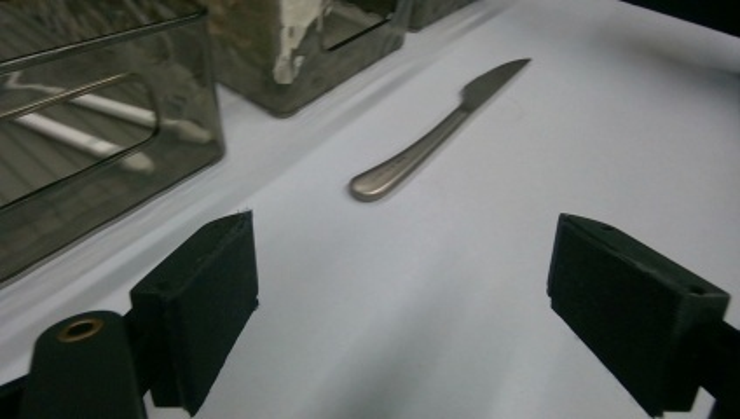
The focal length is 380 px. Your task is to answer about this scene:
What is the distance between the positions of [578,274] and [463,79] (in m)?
0.244

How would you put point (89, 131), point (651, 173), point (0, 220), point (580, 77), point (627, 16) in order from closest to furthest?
point (0, 220) < point (89, 131) < point (651, 173) < point (580, 77) < point (627, 16)

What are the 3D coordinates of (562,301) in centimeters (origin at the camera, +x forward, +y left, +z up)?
(9.1, -4.7, -2.2)

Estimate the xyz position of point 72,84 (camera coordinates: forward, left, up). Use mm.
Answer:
(130, 103, 43)

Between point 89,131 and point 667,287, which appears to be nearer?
point 667,287

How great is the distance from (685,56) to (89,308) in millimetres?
530

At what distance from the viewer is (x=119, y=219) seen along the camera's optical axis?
0.174m

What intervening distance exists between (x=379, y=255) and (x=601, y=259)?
4.44 inches

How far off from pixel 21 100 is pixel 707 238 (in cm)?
32.7

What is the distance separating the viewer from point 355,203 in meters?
0.200

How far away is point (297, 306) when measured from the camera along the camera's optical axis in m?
0.159

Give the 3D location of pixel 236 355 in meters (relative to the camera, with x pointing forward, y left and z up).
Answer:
(0.143, 0.051, -0.055)

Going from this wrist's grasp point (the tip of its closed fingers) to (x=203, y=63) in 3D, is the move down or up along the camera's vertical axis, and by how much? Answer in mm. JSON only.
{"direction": "up", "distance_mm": 72}

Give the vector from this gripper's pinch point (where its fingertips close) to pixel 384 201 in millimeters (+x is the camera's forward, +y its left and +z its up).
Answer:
(90, 2, 12)

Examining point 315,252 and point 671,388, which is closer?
point 671,388

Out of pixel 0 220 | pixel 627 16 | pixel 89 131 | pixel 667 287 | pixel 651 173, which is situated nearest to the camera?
pixel 667 287

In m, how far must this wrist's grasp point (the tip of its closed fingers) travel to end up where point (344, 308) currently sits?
0.063

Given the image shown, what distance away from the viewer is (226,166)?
0.673 feet

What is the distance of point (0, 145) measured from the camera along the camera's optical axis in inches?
7.42

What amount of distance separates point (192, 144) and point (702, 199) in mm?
306

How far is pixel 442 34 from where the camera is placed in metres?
0.345

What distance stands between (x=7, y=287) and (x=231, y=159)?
10.7 centimetres

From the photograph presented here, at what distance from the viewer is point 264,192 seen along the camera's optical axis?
197 mm

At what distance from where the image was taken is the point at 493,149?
0.245 metres

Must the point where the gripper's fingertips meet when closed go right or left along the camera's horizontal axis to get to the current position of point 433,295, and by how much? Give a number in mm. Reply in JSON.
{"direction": "right", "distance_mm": 19}

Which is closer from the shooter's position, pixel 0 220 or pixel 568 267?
pixel 568 267

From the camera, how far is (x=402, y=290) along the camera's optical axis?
0.560 ft
